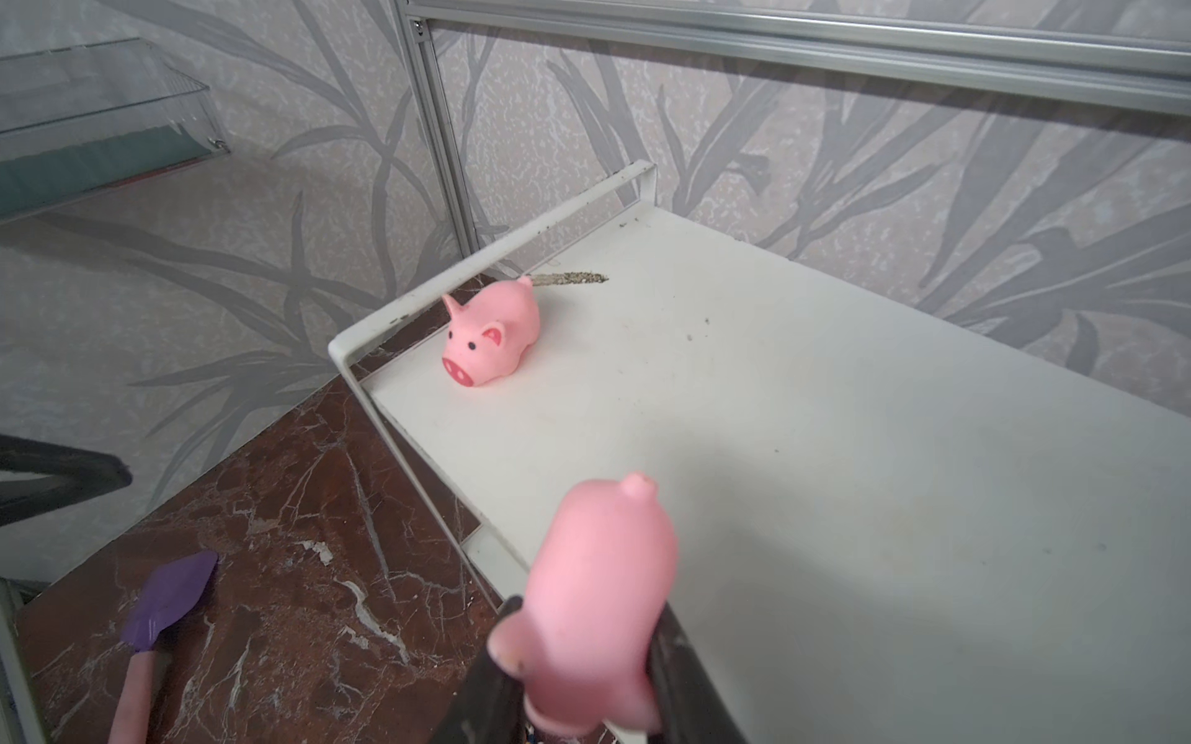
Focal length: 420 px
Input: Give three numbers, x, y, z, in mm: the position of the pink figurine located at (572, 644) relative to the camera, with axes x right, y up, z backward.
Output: [-1, -44, -73]
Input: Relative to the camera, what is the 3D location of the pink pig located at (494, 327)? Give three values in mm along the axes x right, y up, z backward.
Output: [-32, 17, -158]
